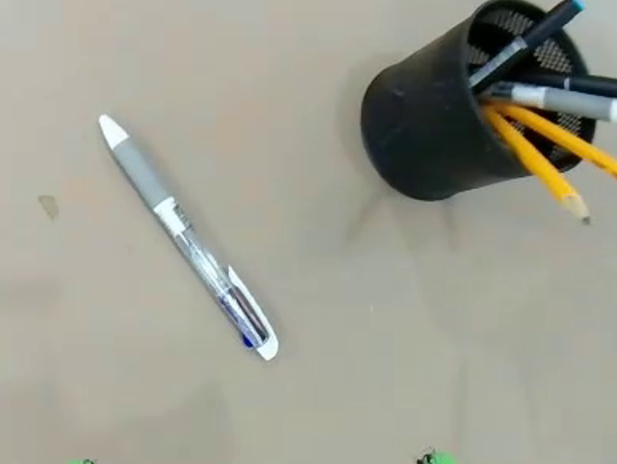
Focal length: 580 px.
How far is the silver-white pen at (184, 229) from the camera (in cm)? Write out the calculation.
Actual size: about 14.4 cm
Edges: (104, 115), (274, 356)
Size in the image = sqrt((274 - 104)^2 + (356 - 115)^2) = 295 px
Depth = focal length * actual size / size in the image = 580 * 14.4 / 295 = 28.3 cm
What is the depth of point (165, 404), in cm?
28.1
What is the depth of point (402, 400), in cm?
31.3
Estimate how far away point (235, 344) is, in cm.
28.9
